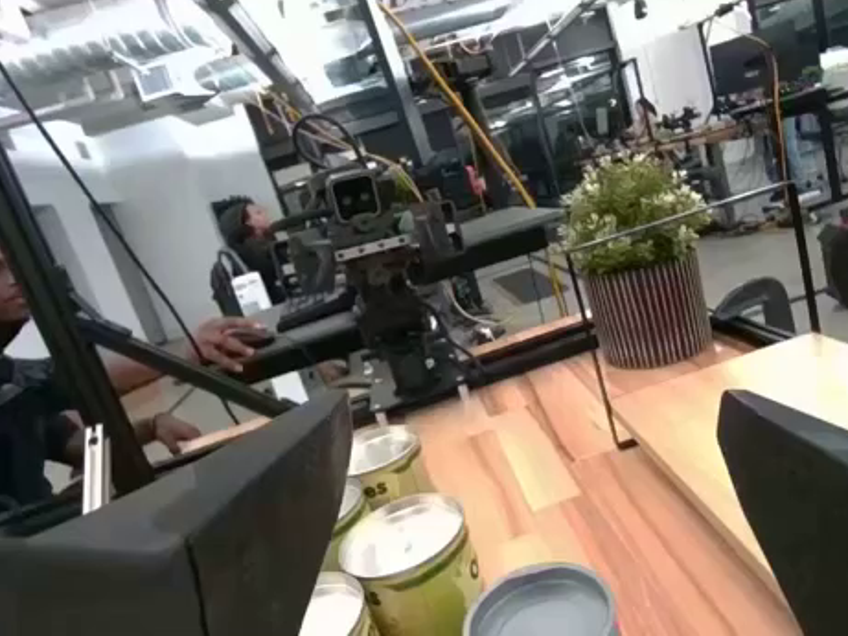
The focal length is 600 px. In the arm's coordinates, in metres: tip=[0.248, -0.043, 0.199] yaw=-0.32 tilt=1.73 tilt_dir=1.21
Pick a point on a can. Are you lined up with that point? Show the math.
Can: pixel (409, 556)
Where the gripper would land, going straight down: below the image
Offset right in the image: about -0.086 m
Offset up in the image: about 0.163 m
Image right, in the arm's axes = (cos(yaw), sin(yaw)) = (cos(-0.32), sin(-0.32)) = (0.949, -0.315)
Image up, in the arm's axes = (-sin(yaw), cos(yaw)) = (0.315, 0.949)
Move = offset right * image right + offset up * image up = -0.086 * (0.949, -0.315) + 0.163 * (0.315, 0.949) = (-0.030, 0.182) m
New position = tip + move = (0.248, -0.043) + (-0.030, 0.182) = (0.218, 0.139) m
Distance to move = sqrt((-0.030)^2 + 0.182^2) = 0.184 m
Lined up (within 0.02 m)? 0.184 >= 0.02, so no
